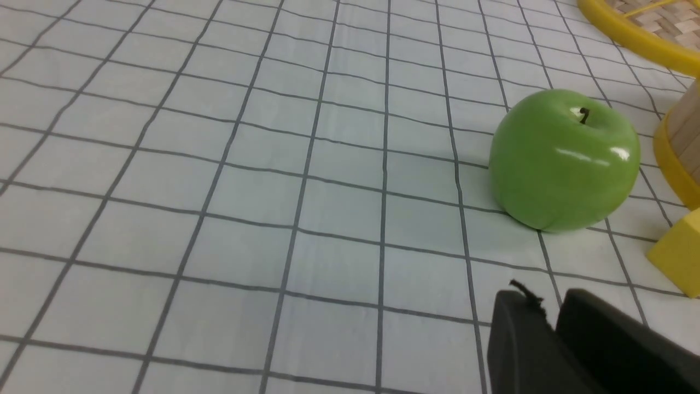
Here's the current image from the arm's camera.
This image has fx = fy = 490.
point [159, 52] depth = 35 cm
d(the green apple at [563, 161], point [323, 23]) = 25 cm
the green apple at [563, 161] distance from viewpoint = 26 cm
